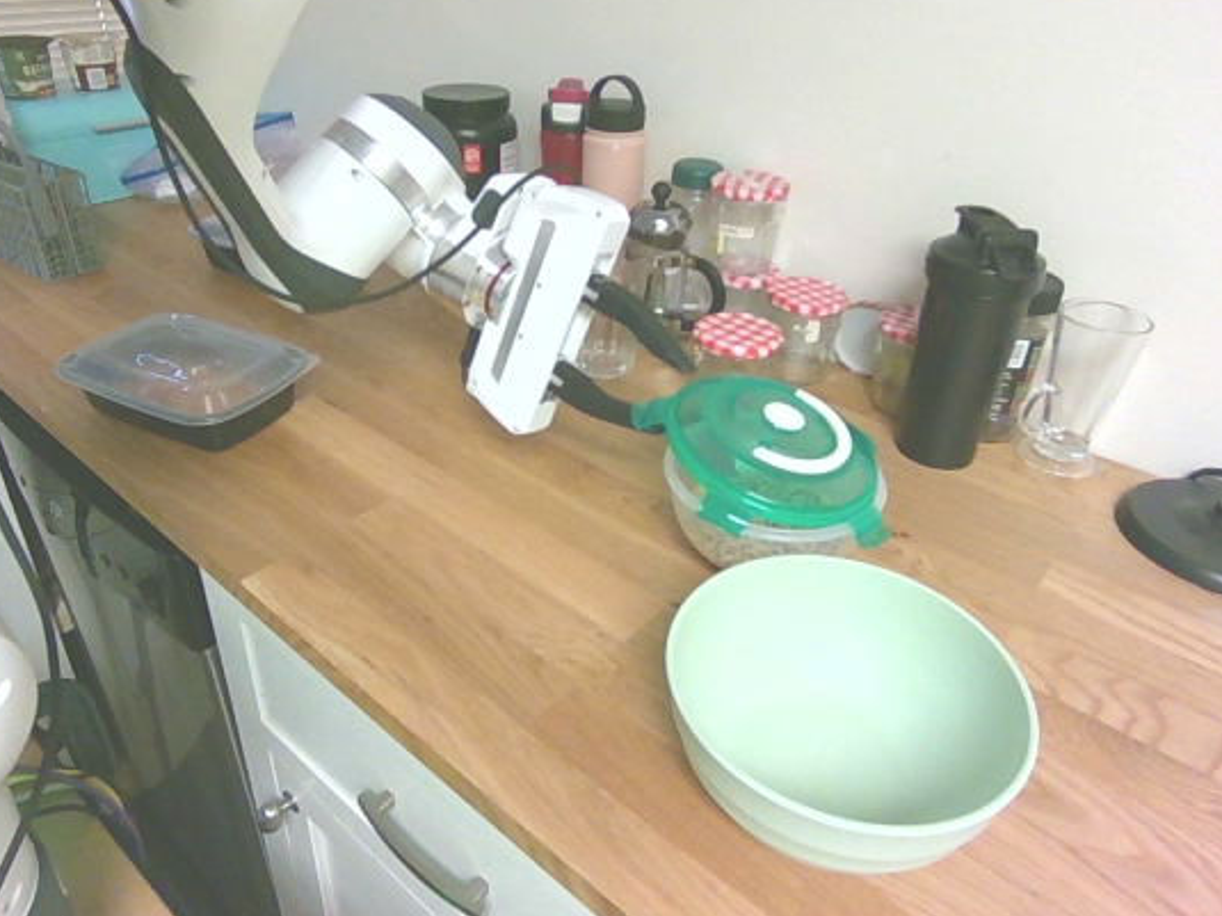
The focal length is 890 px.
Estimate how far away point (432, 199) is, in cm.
68.6
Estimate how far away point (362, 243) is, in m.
0.652
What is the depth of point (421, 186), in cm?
66.4
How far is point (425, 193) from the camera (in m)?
0.671
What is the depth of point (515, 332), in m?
0.705
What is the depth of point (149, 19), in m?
0.467
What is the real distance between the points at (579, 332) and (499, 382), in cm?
7.9
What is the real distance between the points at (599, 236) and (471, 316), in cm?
13.2
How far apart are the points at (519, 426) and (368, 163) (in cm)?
23.2
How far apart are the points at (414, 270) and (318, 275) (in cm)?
11.2
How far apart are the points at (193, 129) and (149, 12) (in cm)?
6.5
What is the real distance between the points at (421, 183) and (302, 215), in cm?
9.0
